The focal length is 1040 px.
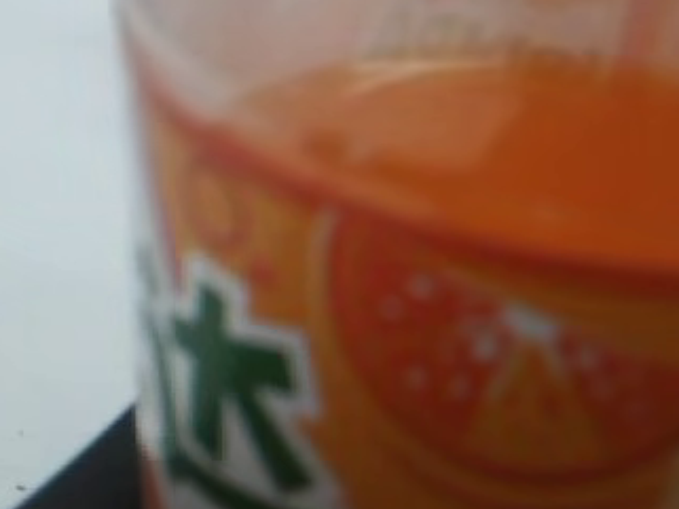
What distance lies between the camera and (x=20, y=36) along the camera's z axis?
0.428m

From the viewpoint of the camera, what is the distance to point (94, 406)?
0.826ft

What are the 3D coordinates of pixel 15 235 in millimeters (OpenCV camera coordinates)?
(-91, -6, 308)

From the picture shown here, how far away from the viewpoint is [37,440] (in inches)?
9.58

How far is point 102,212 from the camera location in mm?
320

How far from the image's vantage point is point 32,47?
419 mm

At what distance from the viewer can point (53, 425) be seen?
247mm

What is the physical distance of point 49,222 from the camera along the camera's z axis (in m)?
0.313

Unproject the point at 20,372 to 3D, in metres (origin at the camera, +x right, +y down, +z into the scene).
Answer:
(-0.074, 0.027, 0.261)

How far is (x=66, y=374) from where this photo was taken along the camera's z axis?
0.855 feet

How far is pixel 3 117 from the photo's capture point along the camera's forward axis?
36.7 centimetres
